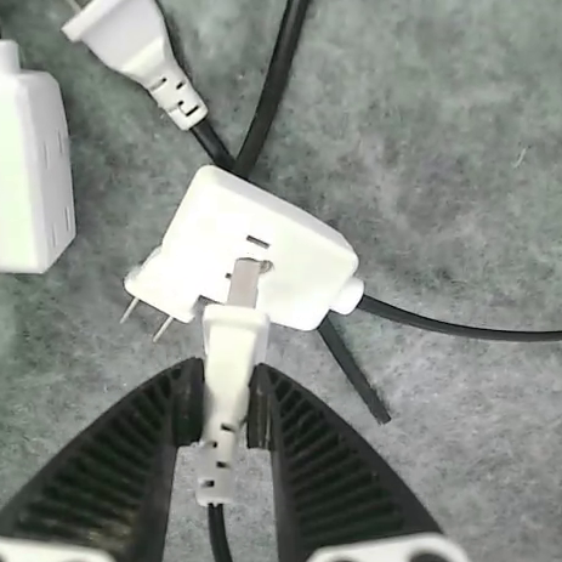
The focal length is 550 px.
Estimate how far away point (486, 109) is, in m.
0.153
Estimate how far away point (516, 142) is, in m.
0.157
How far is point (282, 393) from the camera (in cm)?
12.1
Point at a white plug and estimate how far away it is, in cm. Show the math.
Pixel: (9, 145)
Edges: (1, 41), (18, 272)
Span in the image = √((18 - 1)² + (272 - 41)²) = 232 px
Physical span ≈ 5.7 cm
Distance from the camera = focal length × physical span / span in the image = 550 × 5.7 / 232 = 13.5 cm
